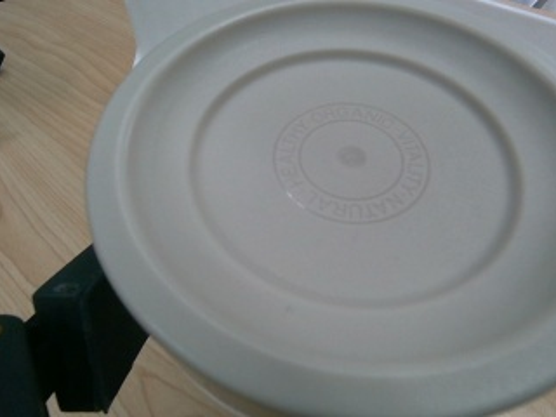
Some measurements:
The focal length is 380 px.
Q1. The spot at (82, 372) further away than the spot at (19, 162)? Reply YES or NO.
A1. NO.

Q2. I'd like the distance from the camera to the spot at (9, 167).
A2. About 26.2 centimetres.

Q3. Estimate the distance from the camera to the spot at (63, 84).
A3. About 32.4 centimetres.

Q4. How far away does the spot at (190, 388) sit from the point where this was shot?
A4. About 16.9 centimetres.

Q5. What is the distance between the camera and the spot at (82, 143)?
A5. About 27.6 centimetres.

Q6. What depth would a depth sensor at the camera report for the spot at (165, 379)?
A6. About 17.3 centimetres.

